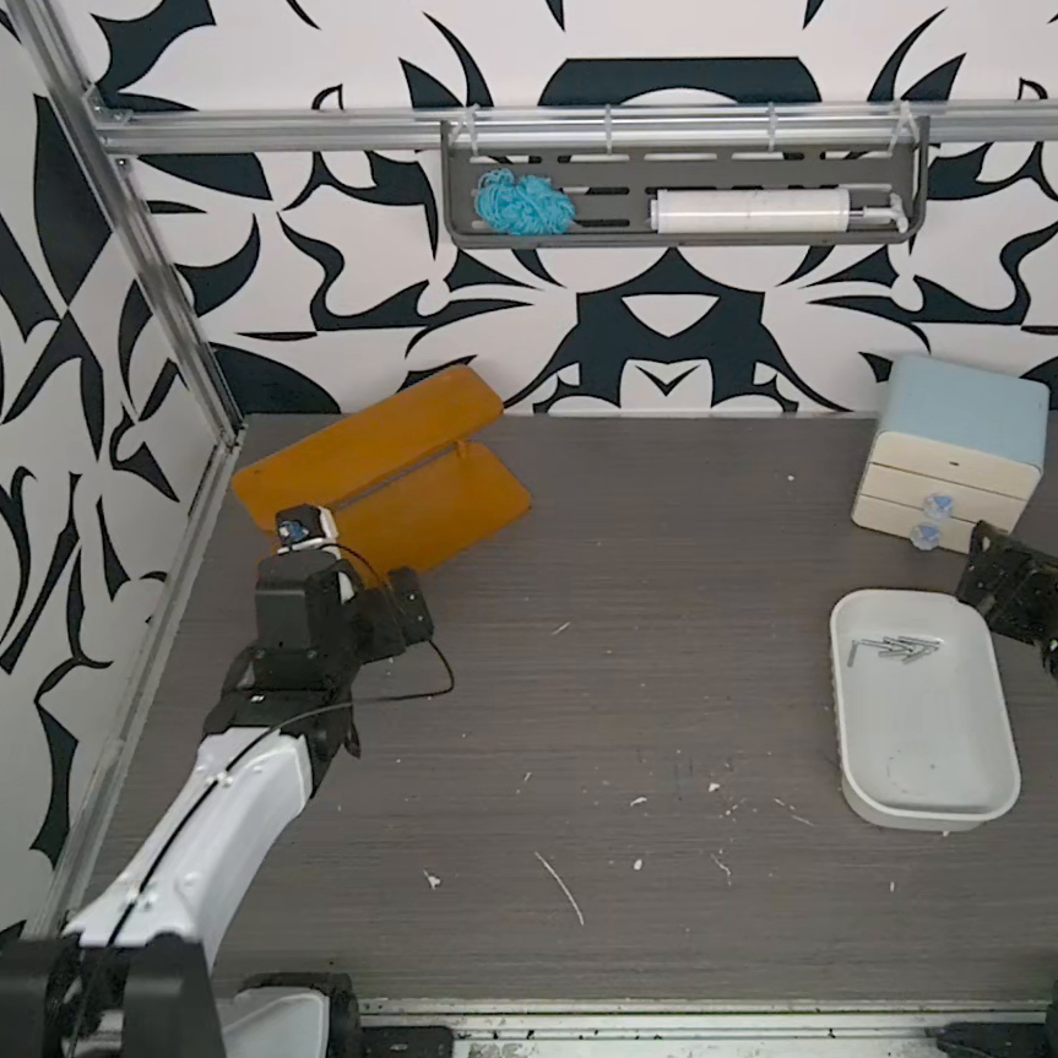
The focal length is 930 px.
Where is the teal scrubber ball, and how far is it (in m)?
(508, 199), 0.921 m
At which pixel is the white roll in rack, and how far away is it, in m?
(671, 211), 0.917 m
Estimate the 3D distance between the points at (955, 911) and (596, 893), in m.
0.326
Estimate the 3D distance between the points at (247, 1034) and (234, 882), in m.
0.106
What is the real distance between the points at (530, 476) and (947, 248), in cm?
56.1
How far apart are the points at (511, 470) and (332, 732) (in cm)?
56.1
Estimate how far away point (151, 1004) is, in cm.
40.8
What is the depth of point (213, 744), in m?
0.581
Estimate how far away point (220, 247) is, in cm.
106.3
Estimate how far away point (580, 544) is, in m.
1.097
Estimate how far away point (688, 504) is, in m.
1.141
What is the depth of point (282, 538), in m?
0.740
